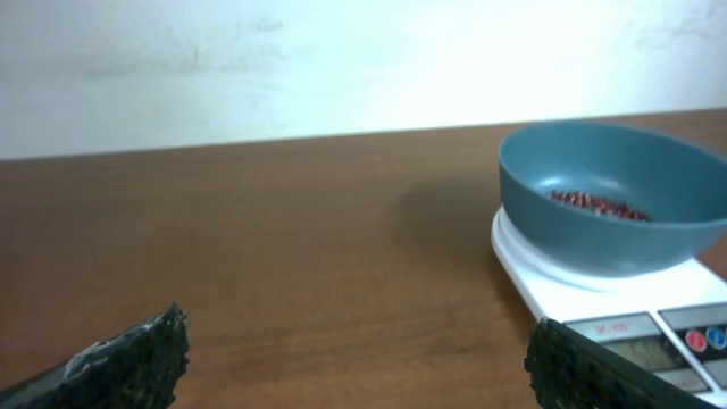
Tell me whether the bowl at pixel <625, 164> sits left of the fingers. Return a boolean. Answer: false
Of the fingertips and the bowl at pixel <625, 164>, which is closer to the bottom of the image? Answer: The fingertips are nearer the bottom of the image than the bowl at pixel <625, 164>.
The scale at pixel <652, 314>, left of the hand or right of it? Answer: Pretty sure it's right.
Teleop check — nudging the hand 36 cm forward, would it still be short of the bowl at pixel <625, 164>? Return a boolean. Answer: false
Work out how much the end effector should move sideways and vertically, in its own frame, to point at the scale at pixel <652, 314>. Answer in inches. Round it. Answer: The gripper should go 8 in right and 4 in down.
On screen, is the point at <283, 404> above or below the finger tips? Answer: In the picture, the point at <283, 404> is below the finger tips.
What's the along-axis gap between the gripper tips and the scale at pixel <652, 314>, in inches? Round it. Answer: Something like 5 in.
